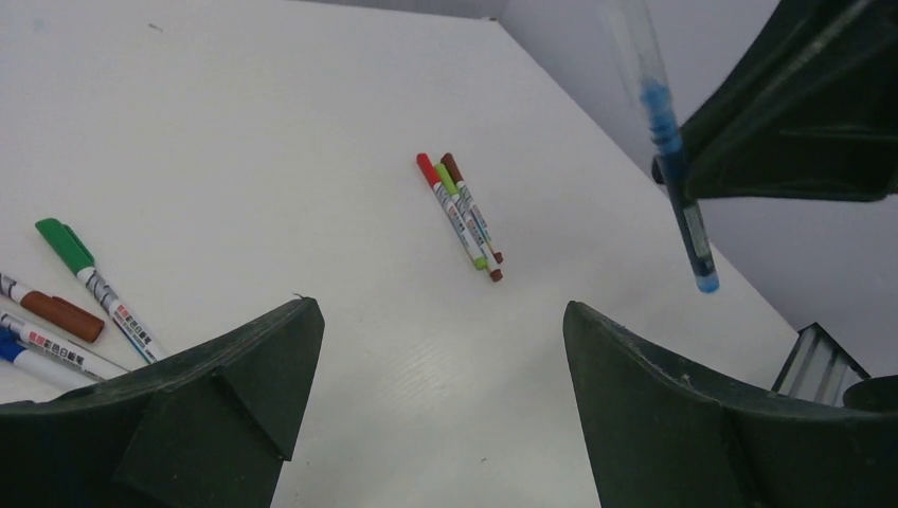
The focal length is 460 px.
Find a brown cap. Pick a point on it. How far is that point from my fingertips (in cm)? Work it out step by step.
Where the fingertips would meet: pixel (440, 310), depth ~ 14.9 cm
Brown cap: pixel (54, 309), depth ~ 24.8 cm
Ahead = object depth - fingertip depth = 24.8 - 14.9 = 9.9 cm
Right of the fingertips ~ -21.4 cm
Down from the fingertips ~ 1.1 cm
Straight-line distance = sqrt(ahead**2 + right**2 + down**2) = sqrt(9.9**2 + (-21.4)**2 + 1.1**2) = 23.6 cm
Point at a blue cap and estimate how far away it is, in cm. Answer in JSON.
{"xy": [11, 348], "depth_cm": 23.1}
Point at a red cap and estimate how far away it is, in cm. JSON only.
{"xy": [425, 164], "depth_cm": 46.7}
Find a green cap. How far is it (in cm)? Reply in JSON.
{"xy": [57, 233], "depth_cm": 27.1}
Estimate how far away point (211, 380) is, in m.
0.085
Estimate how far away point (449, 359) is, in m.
0.354
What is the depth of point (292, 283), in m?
0.333
